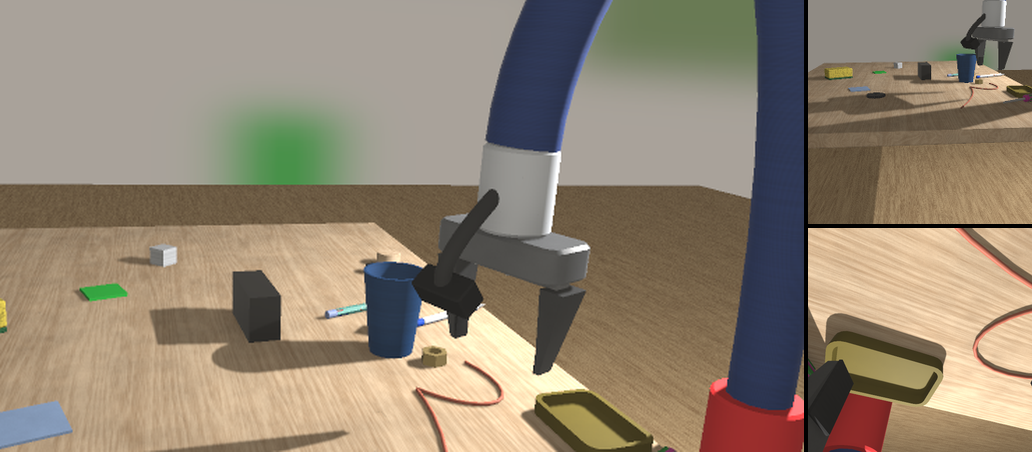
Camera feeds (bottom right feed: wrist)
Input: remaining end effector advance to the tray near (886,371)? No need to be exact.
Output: about 7 cm
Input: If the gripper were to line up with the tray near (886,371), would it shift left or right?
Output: left
